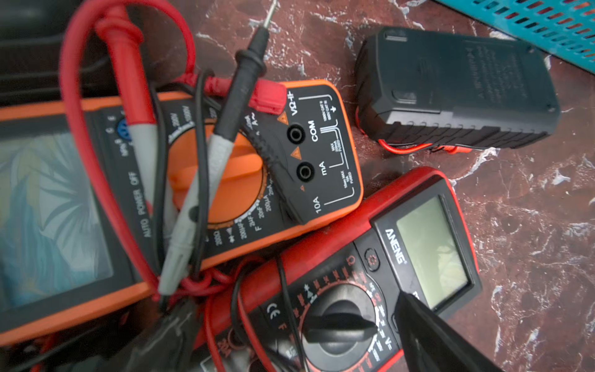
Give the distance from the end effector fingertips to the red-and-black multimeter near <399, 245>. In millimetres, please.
around 67 mm

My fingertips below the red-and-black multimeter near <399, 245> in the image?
yes

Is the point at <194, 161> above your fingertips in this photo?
yes

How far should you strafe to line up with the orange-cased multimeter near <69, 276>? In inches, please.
3.3 in to the left

